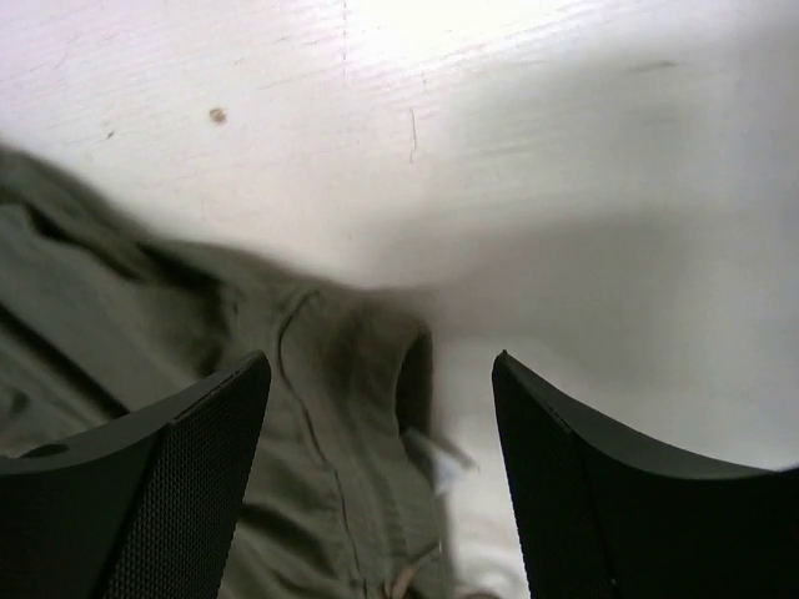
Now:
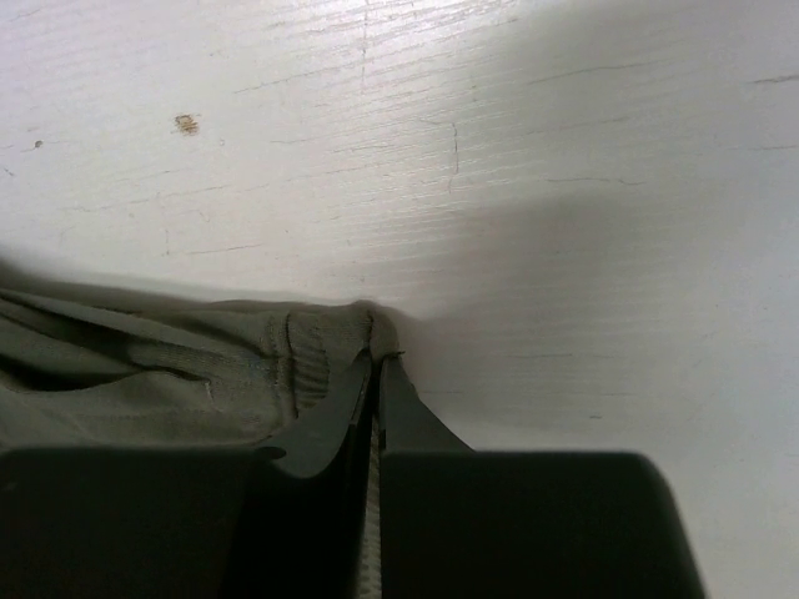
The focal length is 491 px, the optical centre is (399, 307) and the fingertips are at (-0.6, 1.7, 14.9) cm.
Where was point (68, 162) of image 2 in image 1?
[132, 148]
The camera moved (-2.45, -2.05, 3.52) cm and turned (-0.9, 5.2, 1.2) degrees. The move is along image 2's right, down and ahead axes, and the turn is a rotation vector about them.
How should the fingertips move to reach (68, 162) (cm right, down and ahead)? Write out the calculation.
Match in image 1: (132, 148)
Lens distortion: small, but there's too little parallax to triangulate reliably
Depth by eye ≈ 15.2 cm
Right of the camera ≈ -10.4 cm
Down from the camera ≈ -4.5 cm
From the fingertips = (right, down, depth) − fingertips = (-10.4, -4.5, 15.2) − (-0.6, 1.7, 14.9) = (-9.8, -6.2, 0.3) cm
Is that point where the fingertips would close? no
